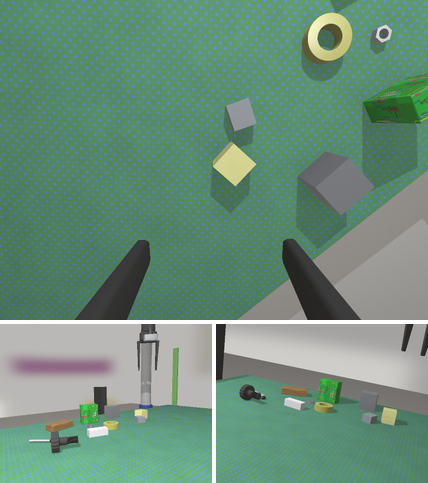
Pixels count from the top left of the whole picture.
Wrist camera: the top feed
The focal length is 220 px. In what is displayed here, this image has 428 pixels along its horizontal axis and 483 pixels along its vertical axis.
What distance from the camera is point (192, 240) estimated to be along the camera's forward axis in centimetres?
35.1

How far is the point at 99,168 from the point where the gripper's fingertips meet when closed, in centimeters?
27.4

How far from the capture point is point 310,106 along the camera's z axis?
31.8cm

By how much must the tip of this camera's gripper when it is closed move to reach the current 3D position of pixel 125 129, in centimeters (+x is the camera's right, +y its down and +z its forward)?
(-12.8, -9.2, 20.4)

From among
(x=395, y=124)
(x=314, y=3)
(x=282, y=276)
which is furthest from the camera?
(x=282, y=276)

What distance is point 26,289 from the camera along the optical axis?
1.186ft

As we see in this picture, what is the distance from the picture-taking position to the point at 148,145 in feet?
1.06

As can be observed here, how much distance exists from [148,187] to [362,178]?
288 mm

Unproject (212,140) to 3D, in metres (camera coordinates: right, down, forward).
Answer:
(-0.003, -0.029, 0.324)

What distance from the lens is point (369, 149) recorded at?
1.083 ft

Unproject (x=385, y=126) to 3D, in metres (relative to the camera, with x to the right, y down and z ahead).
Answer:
(0.249, -0.048, 0.325)

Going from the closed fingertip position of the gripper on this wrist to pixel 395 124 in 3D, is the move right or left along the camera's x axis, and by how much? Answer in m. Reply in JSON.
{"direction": "right", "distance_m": 0.263}

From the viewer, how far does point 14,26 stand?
295 millimetres

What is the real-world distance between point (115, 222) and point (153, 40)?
0.886ft

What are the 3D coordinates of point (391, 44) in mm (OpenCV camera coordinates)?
(242, -159, 305)

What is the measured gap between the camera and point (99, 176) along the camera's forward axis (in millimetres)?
331

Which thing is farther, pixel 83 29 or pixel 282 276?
pixel 282 276

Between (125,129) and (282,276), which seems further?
(282,276)

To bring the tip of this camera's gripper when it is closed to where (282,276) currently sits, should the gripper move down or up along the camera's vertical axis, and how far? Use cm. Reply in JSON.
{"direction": "down", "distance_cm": 14.4}

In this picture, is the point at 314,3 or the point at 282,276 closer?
the point at 314,3

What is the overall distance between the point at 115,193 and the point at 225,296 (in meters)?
0.25

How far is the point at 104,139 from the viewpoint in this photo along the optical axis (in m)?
0.32

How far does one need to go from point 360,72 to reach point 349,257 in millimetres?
1041

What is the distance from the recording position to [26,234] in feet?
1.13

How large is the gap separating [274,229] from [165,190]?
0.591 ft

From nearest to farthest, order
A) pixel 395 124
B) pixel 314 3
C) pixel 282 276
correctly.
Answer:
pixel 314 3
pixel 395 124
pixel 282 276

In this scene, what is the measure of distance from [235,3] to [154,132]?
20.4 centimetres
